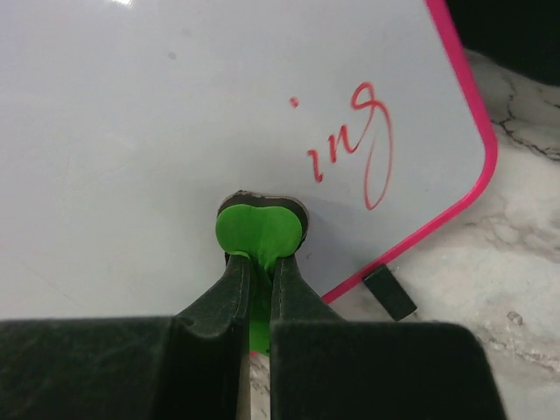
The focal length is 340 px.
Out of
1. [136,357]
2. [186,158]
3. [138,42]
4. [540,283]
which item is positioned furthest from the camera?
[540,283]

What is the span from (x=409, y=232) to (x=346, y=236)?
3.2 centimetres

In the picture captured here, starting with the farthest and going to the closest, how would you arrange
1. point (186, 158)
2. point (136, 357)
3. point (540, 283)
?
point (540, 283) → point (186, 158) → point (136, 357)

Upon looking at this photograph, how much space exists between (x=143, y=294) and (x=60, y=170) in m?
0.07

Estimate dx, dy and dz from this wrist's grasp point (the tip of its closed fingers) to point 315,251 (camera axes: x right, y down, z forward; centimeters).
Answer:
(2.2, -0.1, 1.4)

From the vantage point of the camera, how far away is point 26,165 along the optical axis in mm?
136

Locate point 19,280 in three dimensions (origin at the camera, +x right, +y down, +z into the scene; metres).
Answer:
(-0.120, 0.031, 0.154)

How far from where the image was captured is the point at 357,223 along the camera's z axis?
0.16 metres

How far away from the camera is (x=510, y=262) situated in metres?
0.17

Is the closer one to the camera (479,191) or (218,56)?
(218,56)

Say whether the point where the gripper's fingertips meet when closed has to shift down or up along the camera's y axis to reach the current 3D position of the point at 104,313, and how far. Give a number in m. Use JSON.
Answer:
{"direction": "down", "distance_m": 0.029}

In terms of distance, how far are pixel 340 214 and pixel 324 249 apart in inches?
0.79

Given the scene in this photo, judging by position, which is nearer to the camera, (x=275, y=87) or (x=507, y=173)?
(x=275, y=87)

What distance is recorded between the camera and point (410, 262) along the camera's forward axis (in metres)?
0.18

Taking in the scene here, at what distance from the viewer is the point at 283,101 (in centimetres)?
13.3

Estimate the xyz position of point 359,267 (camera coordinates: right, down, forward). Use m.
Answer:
(0.038, 0.027, 0.170)

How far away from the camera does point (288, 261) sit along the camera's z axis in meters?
0.12

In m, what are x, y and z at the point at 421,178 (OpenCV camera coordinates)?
(0.062, -0.015, 0.152)

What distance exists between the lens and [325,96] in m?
0.13

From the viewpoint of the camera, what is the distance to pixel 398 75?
13.2 cm

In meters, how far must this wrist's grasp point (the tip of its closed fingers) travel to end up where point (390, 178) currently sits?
0.06

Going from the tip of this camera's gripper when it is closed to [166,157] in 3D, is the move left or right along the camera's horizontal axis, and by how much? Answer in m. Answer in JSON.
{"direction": "left", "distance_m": 0.041}

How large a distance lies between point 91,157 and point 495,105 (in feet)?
0.67

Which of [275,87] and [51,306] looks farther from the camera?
[51,306]

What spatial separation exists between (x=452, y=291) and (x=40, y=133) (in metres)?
0.20

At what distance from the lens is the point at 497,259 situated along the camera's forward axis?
172 millimetres
